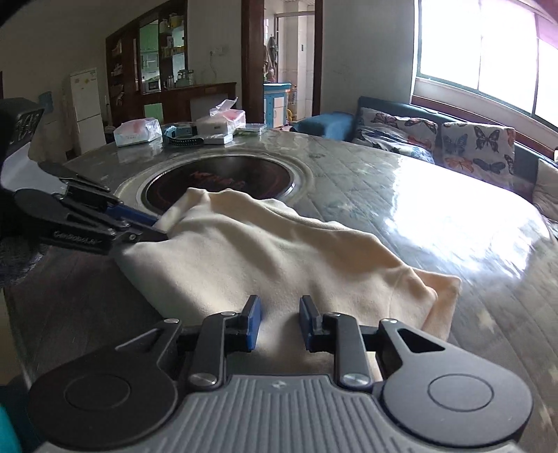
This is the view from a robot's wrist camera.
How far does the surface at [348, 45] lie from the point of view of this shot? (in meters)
1.598 m
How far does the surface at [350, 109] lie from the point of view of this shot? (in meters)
1.906 m
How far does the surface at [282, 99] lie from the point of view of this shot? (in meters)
3.243 m
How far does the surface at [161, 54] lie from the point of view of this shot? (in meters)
2.508 m
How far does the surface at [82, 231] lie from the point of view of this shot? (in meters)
0.144 m
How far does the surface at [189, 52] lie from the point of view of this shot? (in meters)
2.261 m
